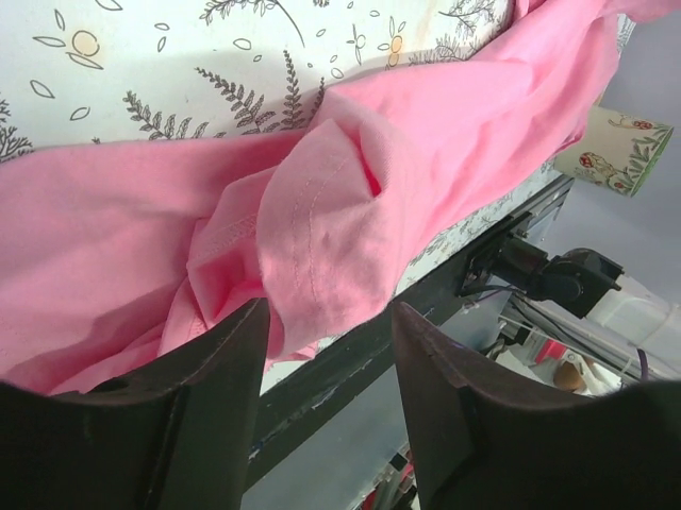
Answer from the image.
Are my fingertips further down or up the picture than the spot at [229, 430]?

up

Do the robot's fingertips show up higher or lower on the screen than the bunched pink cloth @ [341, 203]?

lower

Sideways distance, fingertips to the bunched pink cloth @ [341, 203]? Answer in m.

right by 0.004

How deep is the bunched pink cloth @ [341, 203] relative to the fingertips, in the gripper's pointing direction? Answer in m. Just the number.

0.023

